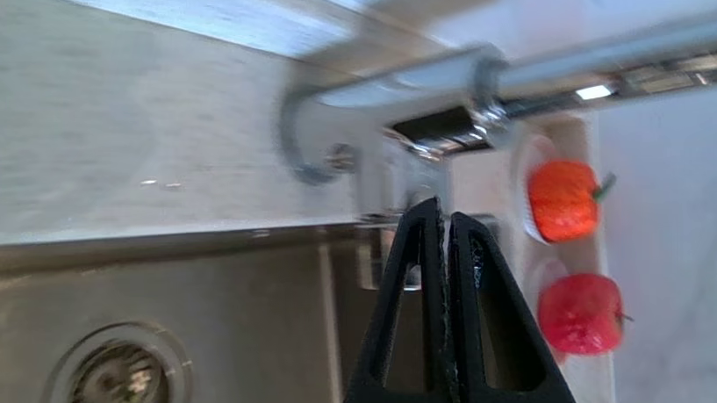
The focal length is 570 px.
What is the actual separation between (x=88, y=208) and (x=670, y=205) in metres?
0.524

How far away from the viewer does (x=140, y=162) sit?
236 millimetres

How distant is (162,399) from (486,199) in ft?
1.042

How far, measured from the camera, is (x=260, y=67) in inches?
11.75

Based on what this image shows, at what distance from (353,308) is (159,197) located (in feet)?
1.263

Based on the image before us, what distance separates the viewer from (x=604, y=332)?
0.495 metres

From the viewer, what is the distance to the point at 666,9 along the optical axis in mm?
339

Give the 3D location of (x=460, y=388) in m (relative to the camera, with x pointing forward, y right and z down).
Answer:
(0.083, 0.016, 0.028)

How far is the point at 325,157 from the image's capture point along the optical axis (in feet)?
1.012

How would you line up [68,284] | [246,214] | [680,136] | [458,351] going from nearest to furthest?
[458,351] → [246,214] → [68,284] → [680,136]

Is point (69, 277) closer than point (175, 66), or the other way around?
point (175, 66)

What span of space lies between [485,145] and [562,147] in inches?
14.39

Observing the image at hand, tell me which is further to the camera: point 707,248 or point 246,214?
point 707,248

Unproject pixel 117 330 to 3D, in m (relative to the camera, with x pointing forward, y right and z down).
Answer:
(0.437, -0.184, 0.099)

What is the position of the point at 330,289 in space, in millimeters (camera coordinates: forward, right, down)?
(630, -29, 98)

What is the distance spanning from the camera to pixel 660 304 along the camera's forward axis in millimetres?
544

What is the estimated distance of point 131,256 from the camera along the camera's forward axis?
0.460 metres

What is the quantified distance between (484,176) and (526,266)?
0.328ft

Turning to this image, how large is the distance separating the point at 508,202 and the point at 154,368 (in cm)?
33.9

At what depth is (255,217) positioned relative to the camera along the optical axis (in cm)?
28.2

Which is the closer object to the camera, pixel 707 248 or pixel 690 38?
pixel 690 38

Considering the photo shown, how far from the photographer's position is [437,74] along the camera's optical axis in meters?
0.260

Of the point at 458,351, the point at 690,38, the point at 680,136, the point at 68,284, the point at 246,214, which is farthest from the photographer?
the point at 680,136
